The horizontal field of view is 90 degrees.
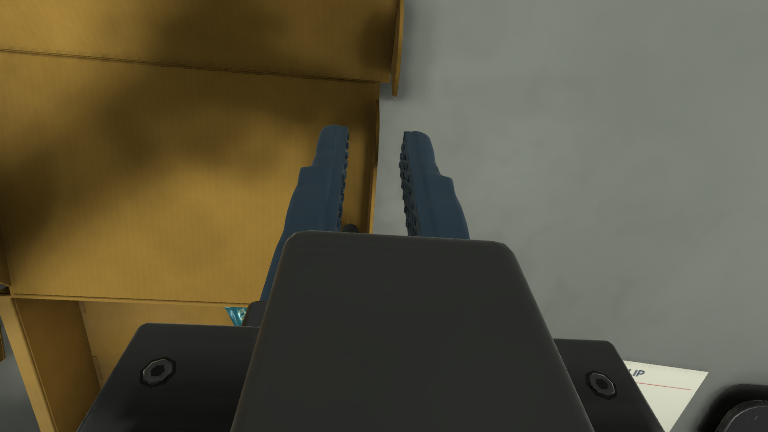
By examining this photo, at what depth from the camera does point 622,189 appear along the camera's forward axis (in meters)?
0.247

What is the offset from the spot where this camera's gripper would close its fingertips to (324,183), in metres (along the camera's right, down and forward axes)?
(-0.015, 0.020, -0.046)

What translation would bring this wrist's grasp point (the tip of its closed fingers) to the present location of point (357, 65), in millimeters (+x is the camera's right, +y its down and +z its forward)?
(-9, -41, 16)

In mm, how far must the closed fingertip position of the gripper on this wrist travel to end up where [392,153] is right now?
66

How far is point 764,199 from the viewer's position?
0.254 m

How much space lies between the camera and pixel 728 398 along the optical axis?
322mm

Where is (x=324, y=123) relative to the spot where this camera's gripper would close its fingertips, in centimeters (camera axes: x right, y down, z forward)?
(-2.6, -1.6, 2.5)

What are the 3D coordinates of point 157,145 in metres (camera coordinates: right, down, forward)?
(-0.112, -0.035, 0.189)

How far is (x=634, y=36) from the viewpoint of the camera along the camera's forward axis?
0.212m

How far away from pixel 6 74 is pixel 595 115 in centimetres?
30.4

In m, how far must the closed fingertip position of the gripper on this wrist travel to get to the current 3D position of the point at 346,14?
0.058

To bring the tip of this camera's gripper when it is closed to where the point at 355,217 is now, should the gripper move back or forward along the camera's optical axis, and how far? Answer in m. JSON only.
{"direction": "forward", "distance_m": 0.038}

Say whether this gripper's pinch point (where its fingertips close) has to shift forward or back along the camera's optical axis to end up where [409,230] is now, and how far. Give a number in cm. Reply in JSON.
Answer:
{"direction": "back", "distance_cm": 4.3}

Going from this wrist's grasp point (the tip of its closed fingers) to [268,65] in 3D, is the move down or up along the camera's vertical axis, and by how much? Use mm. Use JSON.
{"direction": "up", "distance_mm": 41}

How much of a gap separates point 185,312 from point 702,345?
1.274 feet

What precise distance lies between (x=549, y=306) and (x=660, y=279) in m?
0.080

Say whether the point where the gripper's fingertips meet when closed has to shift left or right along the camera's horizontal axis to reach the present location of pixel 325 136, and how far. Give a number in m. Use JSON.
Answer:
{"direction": "left", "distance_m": 0.019}

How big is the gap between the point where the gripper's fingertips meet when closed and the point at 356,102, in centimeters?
3.6

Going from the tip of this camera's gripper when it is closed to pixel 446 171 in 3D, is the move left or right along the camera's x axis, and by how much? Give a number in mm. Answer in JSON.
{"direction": "right", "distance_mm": 43}

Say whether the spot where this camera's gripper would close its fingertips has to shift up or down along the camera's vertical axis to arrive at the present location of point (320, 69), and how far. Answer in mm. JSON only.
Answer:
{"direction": "up", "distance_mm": 40}
